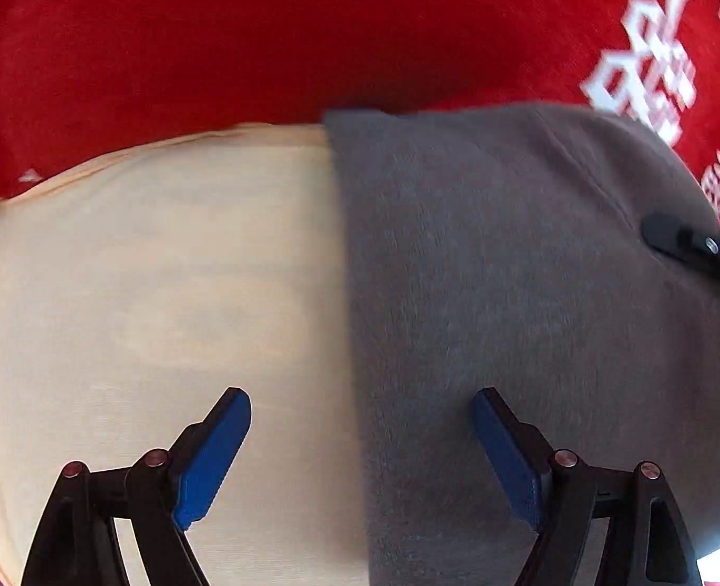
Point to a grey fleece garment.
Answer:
(516, 312)

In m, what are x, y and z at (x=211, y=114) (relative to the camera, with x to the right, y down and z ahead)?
(-0.116, -0.140, 0.207)

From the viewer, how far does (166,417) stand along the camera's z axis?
16.3 cm

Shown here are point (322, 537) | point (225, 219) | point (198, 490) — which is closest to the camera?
point (198, 490)

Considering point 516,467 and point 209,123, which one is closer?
point 516,467

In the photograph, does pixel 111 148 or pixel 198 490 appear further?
pixel 111 148

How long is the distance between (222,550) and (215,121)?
306 mm

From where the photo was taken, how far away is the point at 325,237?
0.711 feet

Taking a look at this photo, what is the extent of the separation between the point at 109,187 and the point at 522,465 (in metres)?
0.318

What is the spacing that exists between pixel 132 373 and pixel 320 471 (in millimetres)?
135

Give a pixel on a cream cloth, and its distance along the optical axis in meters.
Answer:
(149, 312), 0.182 meters

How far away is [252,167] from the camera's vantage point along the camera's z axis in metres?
0.223

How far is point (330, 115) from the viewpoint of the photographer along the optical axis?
0.221 m

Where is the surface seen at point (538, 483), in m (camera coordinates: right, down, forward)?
(0.045, 0.047, 0.061)

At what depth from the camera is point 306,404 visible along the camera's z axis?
18.2 cm

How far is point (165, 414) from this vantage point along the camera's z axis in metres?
0.164

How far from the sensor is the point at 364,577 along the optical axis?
14.1cm

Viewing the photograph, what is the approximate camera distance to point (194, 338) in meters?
0.183

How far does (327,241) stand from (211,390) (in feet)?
0.401
